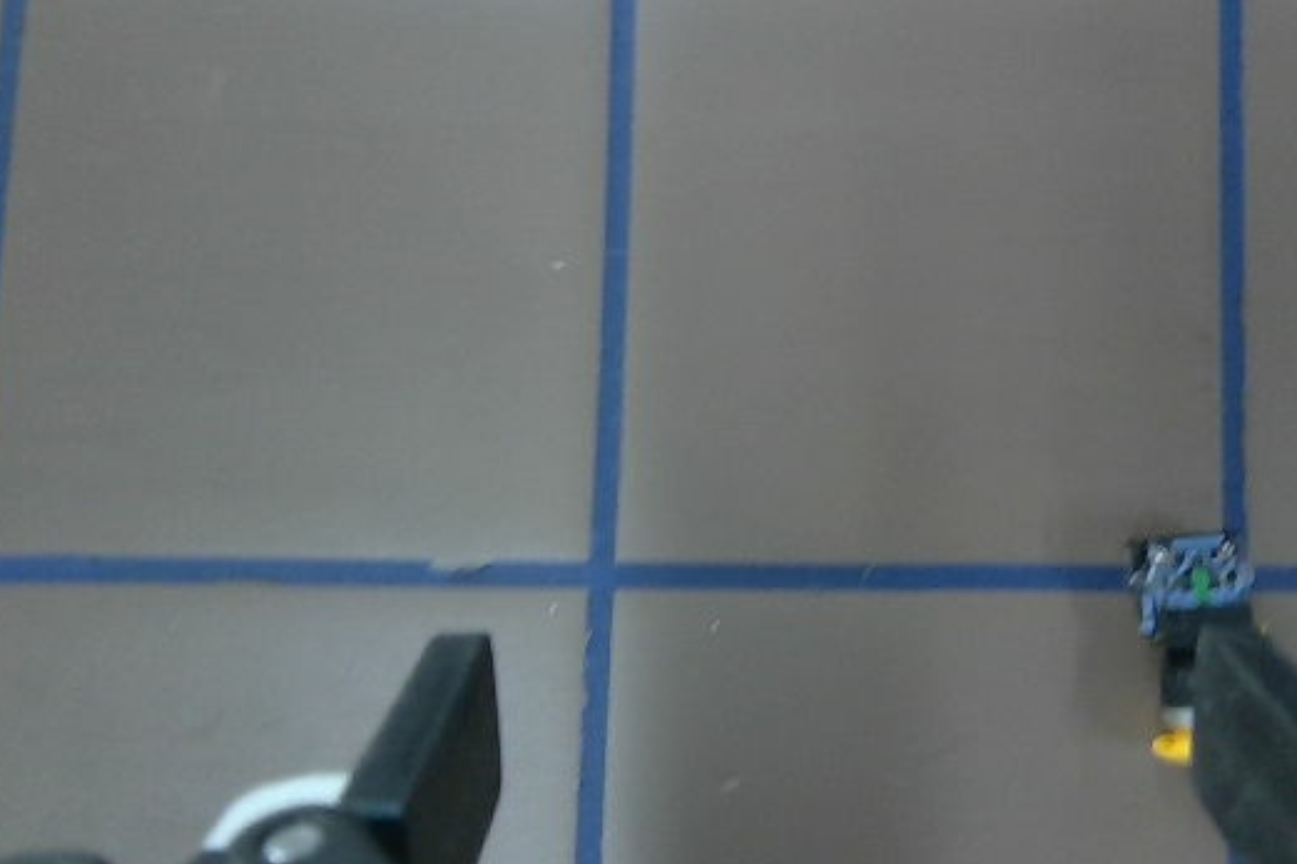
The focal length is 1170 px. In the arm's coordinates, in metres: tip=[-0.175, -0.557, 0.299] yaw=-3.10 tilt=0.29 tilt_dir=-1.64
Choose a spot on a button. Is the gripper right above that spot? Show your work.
Button: at (1183, 593)
Where the gripper would land: (785, 544)
Gap right in the picture ≈ 0.143 m
Gap up in the picture ≈ -0.019 m
Picture right, in the arm's axes = (cos(yaw), sin(yaw)) = (cos(-3.10), sin(-3.10)) = (-0.999, -0.042)
Picture up, in the arm's axes = (-sin(yaw), cos(yaw)) = (0.042, -0.999)
Move = gap right × picture right + gap up × picture up = 0.143 × (-0.999, -0.042) + (-0.019) × (0.042, -0.999) = (-0.144, 0.013) m
Target = tip + move = (-0.175, -0.557) + (-0.144, 0.013) = (-0.319, -0.544) m
Distance to move = √((-0.144)² + 0.013²) = 0.145 m
Lined up (within 0.02 m)? 0.145 ≥ 0.02, so no
